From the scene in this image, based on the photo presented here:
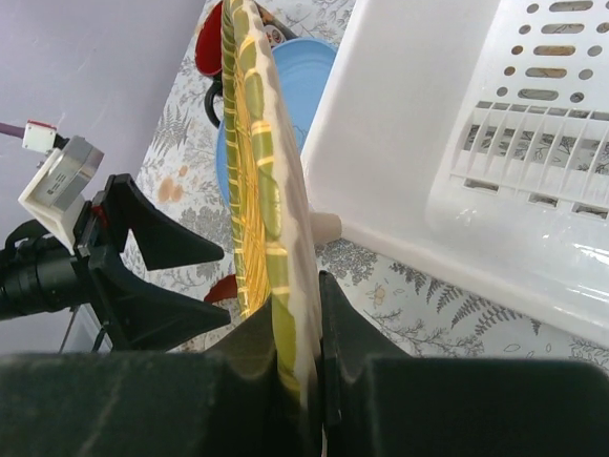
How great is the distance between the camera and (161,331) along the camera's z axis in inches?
12.70

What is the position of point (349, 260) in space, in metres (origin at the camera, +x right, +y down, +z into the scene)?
(0.048, 0.034, 0.442)

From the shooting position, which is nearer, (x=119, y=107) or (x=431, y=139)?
(x=431, y=139)

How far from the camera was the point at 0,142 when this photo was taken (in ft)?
2.206

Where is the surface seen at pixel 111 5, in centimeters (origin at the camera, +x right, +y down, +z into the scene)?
(-32.7, -37.8, 70.0)

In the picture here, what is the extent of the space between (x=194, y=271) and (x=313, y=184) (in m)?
0.397

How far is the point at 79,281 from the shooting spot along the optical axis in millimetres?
313

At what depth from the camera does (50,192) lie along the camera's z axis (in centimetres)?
27.9

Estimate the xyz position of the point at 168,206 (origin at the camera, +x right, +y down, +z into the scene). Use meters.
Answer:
(-0.231, -0.038, 0.705)

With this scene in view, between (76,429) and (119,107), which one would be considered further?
(119,107)

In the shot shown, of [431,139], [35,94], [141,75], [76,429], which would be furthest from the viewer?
[141,75]

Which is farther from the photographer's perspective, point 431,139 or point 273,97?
point 431,139

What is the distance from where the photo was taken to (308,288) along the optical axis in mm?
72

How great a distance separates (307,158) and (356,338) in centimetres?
20.0

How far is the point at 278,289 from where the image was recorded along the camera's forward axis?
0.069 meters

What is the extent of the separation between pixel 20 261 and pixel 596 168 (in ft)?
1.412

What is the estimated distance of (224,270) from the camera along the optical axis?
0.575 metres

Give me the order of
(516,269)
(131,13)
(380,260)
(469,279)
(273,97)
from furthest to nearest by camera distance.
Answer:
1. (131,13)
2. (380,260)
3. (516,269)
4. (469,279)
5. (273,97)

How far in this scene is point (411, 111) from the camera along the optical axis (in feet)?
1.058

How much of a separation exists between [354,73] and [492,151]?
0.144 metres

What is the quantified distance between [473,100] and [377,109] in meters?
0.117

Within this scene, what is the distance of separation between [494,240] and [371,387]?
0.327 m

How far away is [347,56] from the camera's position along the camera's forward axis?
0.889 ft
